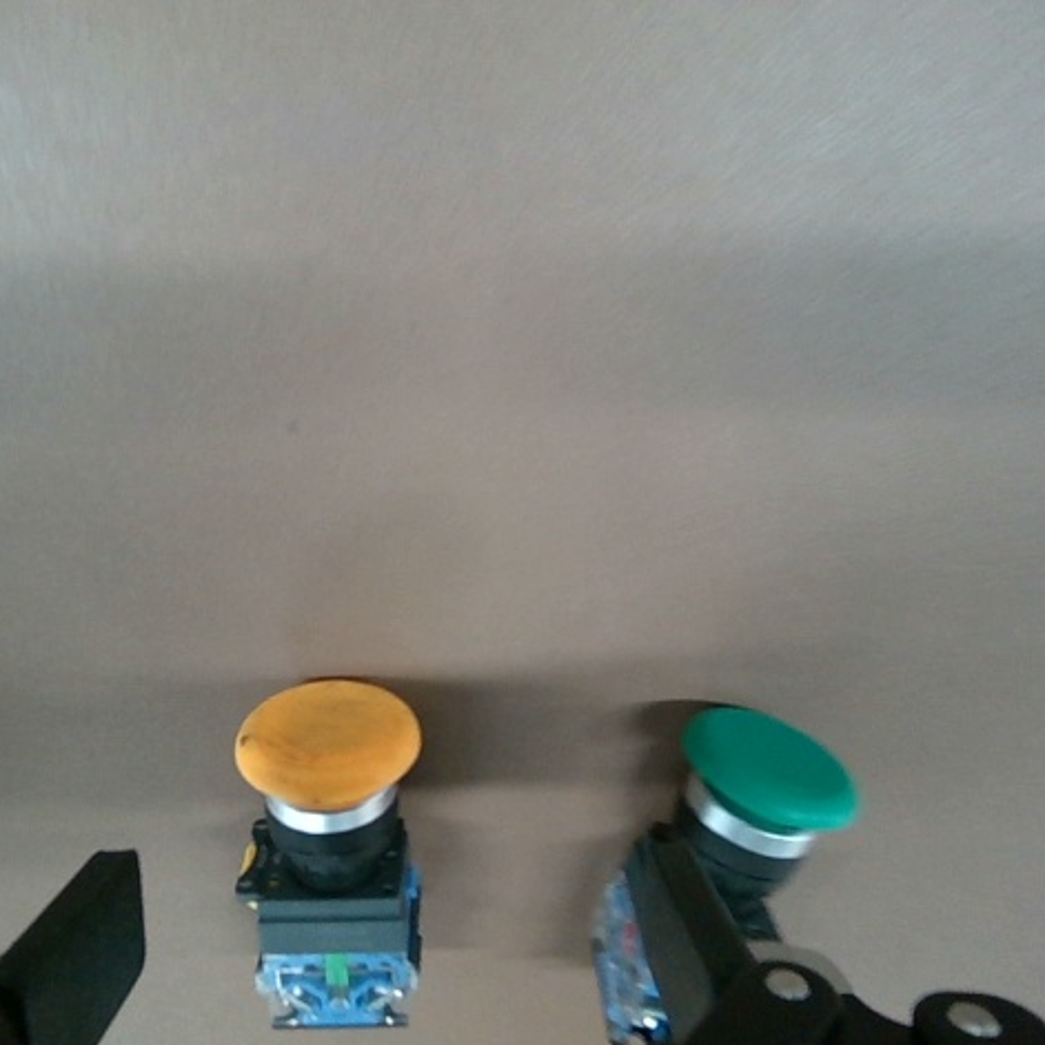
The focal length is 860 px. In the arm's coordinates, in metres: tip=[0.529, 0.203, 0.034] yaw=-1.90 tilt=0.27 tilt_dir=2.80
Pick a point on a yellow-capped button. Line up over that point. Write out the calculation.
Yellow-capped button: at (320, 744)
Going straight down, the gripper lands at: (405, 783)
Offset right in the picture ≈ -0.017 m
Offset up in the picture ≈ 0.013 m
Picture right, in the arm's axes = (cos(yaw), sin(yaw)) = (cos(-1.90), sin(-1.90)) = (-0.323, -0.946)
Picture up, in the arm's axes = (-sin(yaw), cos(yaw)) = (0.946, -0.323)
Move = offset right × picture right + offset up × picture up = -0.017 × (-0.323, -0.946) + 0.013 × (0.946, -0.323) = (0.018, 0.012) m
Goal = tip + move = (0.529, 0.203) + (0.018, 0.012) = (0.547, 0.215) m
Length of the move = √(0.018² + 0.012²) = 0.022 m
Lined up before the move (within 0.02 m)? 0.022 ≥ 0.02, so no
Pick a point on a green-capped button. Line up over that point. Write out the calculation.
Green-capped button: at (759, 764)
Going straight down, the gripper lands at: (405, 783)
Offset right in the picture ≈ 0.078 m
Offset up in the picture ≈ 0.004 m
Picture right, in the arm's axes = (cos(yaw), sin(yaw)) = (cos(-1.90), sin(-1.90)) = (-0.323, -0.946)
Picture up, in the arm's axes = (-sin(yaw), cos(yaw)) = (0.946, -0.323)
Move = offset right × picture right + offset up × picture up = 0.078 × (-0.323, -0.946) + 0.004 × (0.946, -0.323) = (-0.021, -0.075) m
Goal = tip + move = (0.529, 0.203) + (-0.021, -0.075) = (0.508, 0.128) m
Length of the move = √((-0.021)² + (-0.075)²) = 0.078 m
Lined up before the move (within 0.02 m)? 0.078 ≥ 0.02, so no
